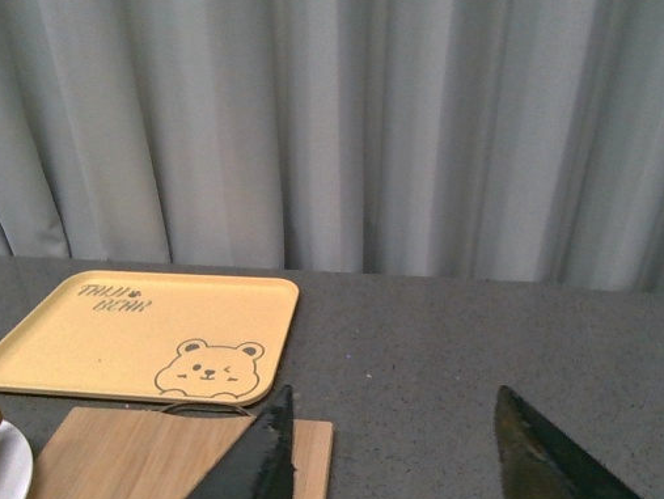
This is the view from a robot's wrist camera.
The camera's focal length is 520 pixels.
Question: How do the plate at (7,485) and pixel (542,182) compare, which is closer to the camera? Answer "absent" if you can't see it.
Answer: It's the plate at (7,485).

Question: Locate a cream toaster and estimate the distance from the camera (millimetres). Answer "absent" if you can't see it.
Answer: absent

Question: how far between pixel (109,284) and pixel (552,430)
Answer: It comes to 694 mm.

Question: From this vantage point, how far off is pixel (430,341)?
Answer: Roughly 578 mm.

